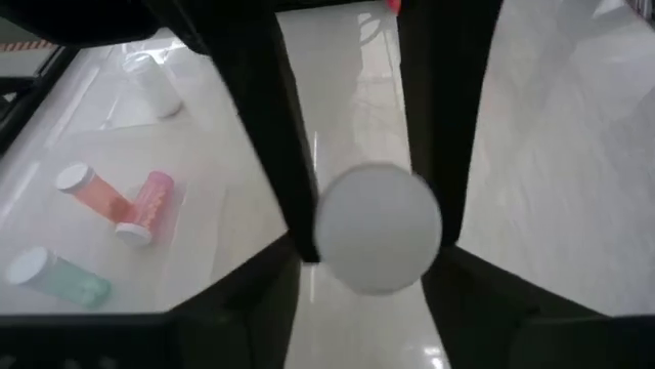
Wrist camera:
If you scanned the image starting at its right edge, which would you reach last, the cap @ (28, 265) or the pink bottle @ (137, 227)?
A: the cap
B: the pink bottle
A
For a narrow frame that holds only half the photo, right or left, which half should go in so the pink bottle @ (137, 227) is excluded?
A: left
B: right
B
If the cap @ (28, 265) were pushed to the left in the image, would it end up nearer the photo's centre?
A: yes
B: no
B
